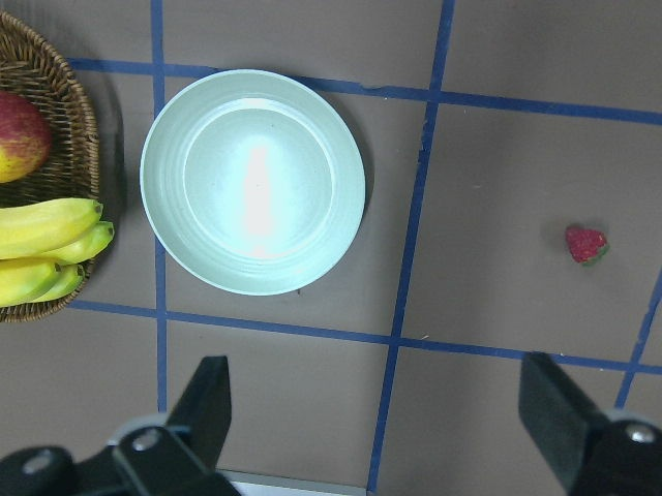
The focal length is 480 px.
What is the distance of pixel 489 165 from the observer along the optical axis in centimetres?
42.8

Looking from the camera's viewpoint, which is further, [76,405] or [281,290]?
[76,405]

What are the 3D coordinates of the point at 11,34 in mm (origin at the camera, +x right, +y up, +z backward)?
(-267, 173, -392)

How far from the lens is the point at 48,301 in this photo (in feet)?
1.492

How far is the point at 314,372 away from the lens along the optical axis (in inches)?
19.88

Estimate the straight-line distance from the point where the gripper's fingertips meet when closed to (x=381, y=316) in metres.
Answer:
0.324

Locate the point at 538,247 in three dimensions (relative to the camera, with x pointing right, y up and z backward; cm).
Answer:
(18.5, -0.1, -44.9)

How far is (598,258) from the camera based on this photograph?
1.454 ft

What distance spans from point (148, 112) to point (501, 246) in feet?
1.123

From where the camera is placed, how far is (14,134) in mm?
377

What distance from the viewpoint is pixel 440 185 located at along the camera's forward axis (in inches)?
17.14

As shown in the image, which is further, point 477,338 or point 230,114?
point 477,338

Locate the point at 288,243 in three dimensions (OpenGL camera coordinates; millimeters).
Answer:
(-48, 3, -452)

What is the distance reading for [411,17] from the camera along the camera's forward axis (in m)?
0.394

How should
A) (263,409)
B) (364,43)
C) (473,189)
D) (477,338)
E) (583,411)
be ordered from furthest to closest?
(263,409) → (477,338) → (473,189) → (364,43) → (583,411)

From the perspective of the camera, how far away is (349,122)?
0.422 metres

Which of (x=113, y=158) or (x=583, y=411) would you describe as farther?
(x=113, y=158)

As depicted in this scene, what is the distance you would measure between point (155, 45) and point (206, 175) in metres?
0.116

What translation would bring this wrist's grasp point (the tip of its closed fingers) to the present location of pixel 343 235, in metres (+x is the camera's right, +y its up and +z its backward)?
(-0.007, 0.049, -0.274)

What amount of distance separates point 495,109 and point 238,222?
0.249m

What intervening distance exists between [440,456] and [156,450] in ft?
1.628

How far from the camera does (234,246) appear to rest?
0.455 m

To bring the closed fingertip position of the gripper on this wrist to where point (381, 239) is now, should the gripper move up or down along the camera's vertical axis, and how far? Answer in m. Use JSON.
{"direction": "up", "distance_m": 0.046}

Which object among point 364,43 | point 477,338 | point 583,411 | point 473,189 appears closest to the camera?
point 583,411

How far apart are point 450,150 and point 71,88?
321mm

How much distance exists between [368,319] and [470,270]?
4.32 inches

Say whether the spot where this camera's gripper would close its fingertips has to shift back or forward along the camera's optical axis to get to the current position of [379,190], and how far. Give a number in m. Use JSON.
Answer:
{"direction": "forward", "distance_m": 0.281}
